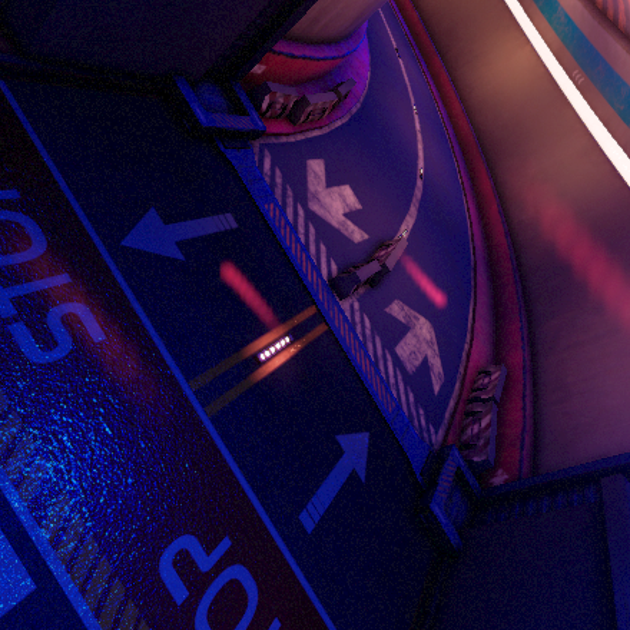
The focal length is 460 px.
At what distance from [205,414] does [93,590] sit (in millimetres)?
2605

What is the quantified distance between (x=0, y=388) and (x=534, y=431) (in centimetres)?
1416

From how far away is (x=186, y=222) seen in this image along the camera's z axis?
8982mm

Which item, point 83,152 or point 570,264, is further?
point 570,264

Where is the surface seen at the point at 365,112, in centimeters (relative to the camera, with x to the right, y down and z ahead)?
(238, -935, 2036)

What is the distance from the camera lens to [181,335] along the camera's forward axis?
7.80m

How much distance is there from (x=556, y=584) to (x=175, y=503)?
265 inches

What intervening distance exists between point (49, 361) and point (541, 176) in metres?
29.0

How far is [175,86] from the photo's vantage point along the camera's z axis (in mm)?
9903

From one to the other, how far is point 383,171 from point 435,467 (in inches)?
480

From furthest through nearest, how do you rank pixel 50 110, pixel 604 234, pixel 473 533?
pixel 604 234, pixel 473 533, pixel 50 110

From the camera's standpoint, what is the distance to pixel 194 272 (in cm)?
859

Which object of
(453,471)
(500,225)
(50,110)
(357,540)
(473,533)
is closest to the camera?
(50,110)

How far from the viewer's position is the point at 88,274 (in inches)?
277

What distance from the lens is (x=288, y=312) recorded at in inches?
398

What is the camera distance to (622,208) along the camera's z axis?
69.3 feet

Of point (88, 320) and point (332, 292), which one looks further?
point (332, 292)

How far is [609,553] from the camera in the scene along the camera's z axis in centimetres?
766

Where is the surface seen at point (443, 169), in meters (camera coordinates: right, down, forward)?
(7.87, -8.92, 26.90)

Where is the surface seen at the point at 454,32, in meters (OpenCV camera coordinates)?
(12.27, -24.80, 37.77)

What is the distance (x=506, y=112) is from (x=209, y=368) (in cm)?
3337

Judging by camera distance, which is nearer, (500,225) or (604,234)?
(604,234)

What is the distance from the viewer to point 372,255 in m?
14.4
